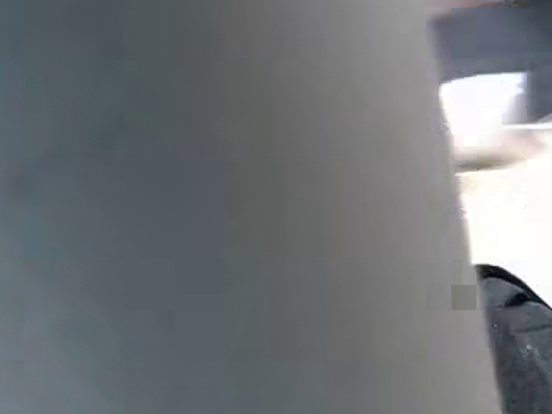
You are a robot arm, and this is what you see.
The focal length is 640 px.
| depth of the point at (49, 247) | 4.6 cm |
| deeper object, the point at (194, 318) vs the point at (515, 285) | the point at (515, 285) |
| measured depth of the leg at (164, 205) | 4.6 cm |
| farthest of the point at (139, 340) and the point at (538, 299) | the point at (538, 299) |
| the point at (515, 285) ↔ the leg at (164, 205) distance | 5.6 cm |
| the point at (140, 238) distance from lens | 4.6 cm |
| the point at (310, 35) observed depth | 4.7 cm |
